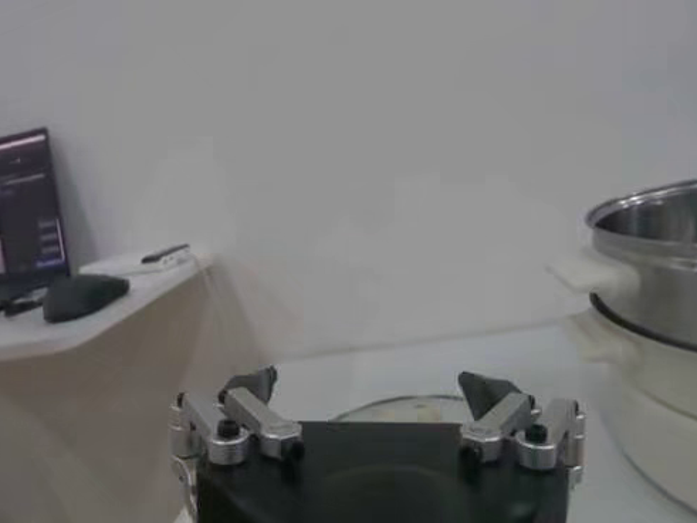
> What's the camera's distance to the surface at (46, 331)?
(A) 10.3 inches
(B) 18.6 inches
B
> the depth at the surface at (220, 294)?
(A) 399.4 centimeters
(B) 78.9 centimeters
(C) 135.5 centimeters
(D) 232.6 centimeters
B
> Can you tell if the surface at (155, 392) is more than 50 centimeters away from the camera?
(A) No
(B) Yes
B
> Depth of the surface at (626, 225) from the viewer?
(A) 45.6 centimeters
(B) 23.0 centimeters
A
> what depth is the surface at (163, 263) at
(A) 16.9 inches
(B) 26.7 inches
B
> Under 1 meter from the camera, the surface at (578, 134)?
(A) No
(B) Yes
B
